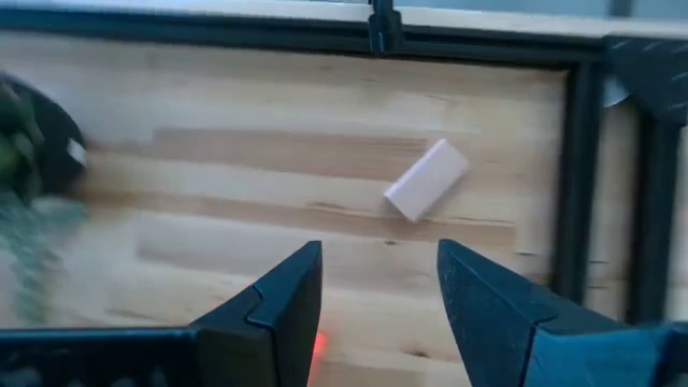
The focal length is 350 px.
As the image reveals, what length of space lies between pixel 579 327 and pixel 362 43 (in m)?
0.27

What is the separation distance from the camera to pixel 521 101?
0.925ft

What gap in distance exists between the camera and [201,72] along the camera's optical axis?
0.984ft

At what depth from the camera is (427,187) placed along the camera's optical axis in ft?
0.93

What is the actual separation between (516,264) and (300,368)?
0.806 feet

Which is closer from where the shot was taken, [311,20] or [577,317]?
[577,317]

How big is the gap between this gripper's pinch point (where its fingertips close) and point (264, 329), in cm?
5.7

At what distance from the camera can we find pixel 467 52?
0.28 m

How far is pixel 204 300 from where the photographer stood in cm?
29.4

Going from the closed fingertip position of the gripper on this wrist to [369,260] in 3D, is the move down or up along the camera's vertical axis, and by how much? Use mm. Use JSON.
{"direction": "down", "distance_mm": 37}

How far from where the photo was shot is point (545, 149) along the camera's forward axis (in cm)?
27.9

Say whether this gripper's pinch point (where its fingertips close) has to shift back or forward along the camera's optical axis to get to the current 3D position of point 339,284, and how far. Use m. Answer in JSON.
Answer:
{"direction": "forward", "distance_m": 0.178}

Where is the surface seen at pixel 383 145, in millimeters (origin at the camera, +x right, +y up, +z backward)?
(27, 39, -288)

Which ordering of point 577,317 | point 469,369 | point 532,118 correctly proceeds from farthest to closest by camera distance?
point 532,118, point 469,369, point 577,317

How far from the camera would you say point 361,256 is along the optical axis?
0.940 feet

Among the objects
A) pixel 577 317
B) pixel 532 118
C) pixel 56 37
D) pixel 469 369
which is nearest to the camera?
pixel 577 317

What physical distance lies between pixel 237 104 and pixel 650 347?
0.998 ft

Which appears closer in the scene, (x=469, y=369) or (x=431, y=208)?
(x=469, y=369)

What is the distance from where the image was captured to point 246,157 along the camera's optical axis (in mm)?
295

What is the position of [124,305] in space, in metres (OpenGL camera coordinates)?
(-0.196, -0.097, -0.298)

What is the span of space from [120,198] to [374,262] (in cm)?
22.6

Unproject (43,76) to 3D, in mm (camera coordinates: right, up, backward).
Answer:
(-276, 105, -310)

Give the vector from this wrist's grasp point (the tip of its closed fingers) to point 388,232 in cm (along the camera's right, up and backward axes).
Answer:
(2.0, -1.4, -17.6)

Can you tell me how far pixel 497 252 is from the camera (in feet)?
0.92

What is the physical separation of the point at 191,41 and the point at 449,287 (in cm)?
30.1

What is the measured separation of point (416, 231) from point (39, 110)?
29.1 centimetres

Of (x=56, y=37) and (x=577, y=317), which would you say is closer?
(x=577, y=317)
